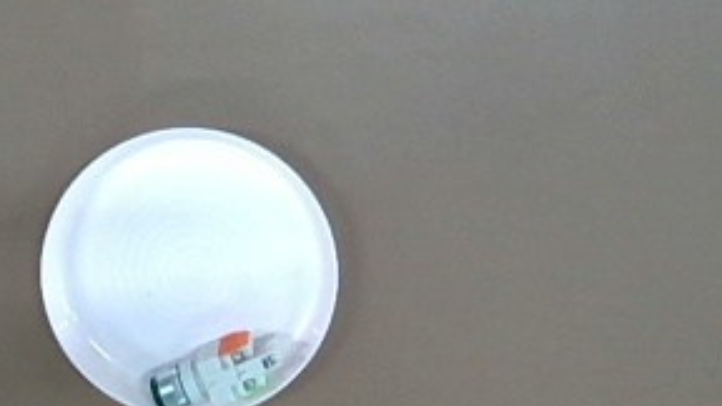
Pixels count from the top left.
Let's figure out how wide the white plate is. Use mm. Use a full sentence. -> Width-wise, the white plate comes in at 181 millimetres.
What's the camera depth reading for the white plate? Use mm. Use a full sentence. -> The camera sees the white plate at a depth of 612 millimetres.
